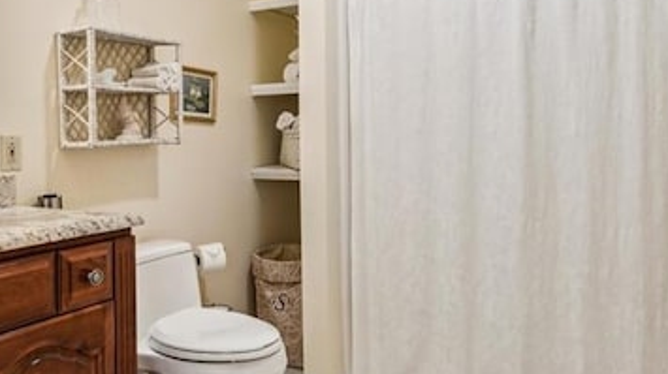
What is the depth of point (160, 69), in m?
2.246
